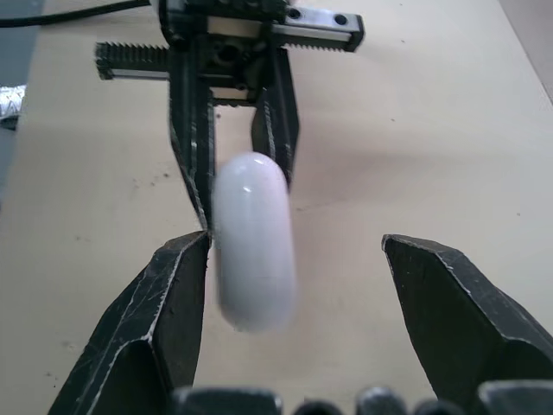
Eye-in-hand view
The image puts pixel (154, 264) at a depth of 8 cm.
Checking pixel (238, 300) against pixel (10, 160), the one with less depth is pixel (238, 300).
The actual distance between pixel (413, 308) and pixel (238, 300) is close to 5 cm.
The distance from the camera to pixel (69, 237) is 18 cm.
Of pixel (273, 135) and pixel (413, 308), the one sitting further away is pixel (273, 135).
From where the picture was taken, pixel (217, 202) is about 10 cm away.
In the real scene, pixel (273, 135) and pixel (69, 237) are separated by 13 cm, point to point.
The 3D distance between pixel (154, 264) and pixel (10, 160) comes to 18 cm.
